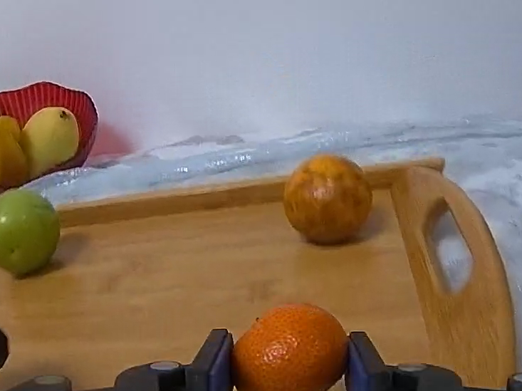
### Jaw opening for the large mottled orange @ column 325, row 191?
~0.051 metres

